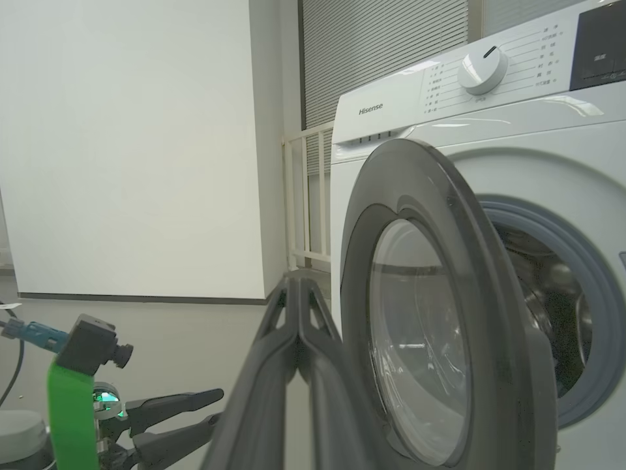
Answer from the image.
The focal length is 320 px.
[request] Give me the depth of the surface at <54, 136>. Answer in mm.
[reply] Around 1530 millimetres.
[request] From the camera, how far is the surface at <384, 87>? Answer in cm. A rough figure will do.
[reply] 52 centimetres from the camera.
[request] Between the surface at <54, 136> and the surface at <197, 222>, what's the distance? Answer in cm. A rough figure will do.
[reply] Approximately 89 centimetres.
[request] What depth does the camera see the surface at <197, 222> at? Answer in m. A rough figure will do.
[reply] About 1.55 metres.
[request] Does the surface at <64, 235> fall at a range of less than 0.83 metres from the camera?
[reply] No.
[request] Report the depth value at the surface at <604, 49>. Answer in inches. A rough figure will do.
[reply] It's about 12 inches away.
